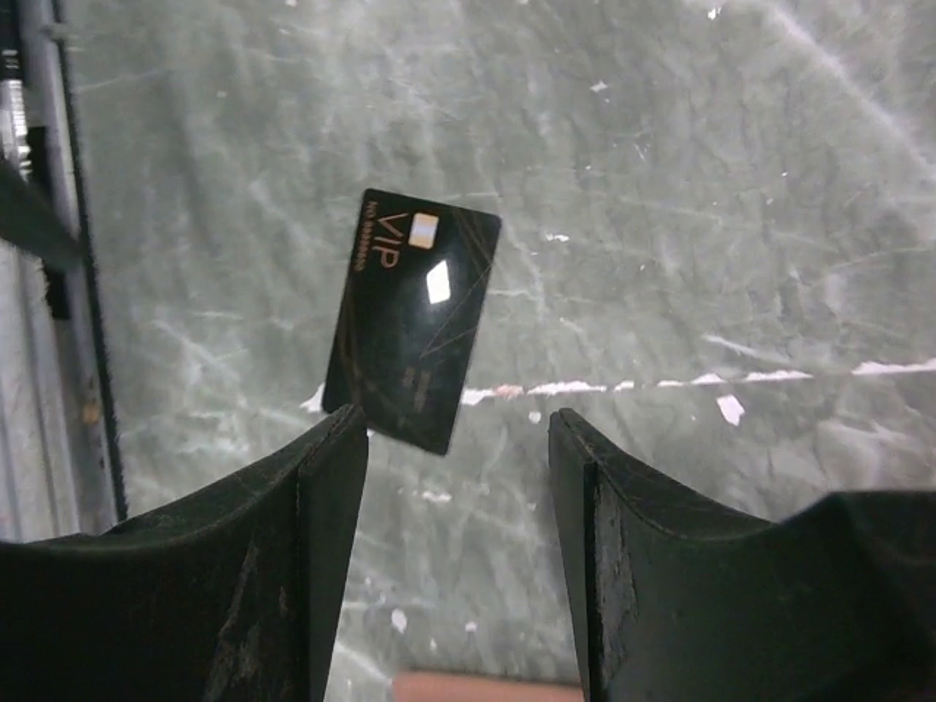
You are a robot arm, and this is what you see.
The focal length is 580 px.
measured fingertip distance to the black VIP credit card at column 420, row 263: 7.1cm
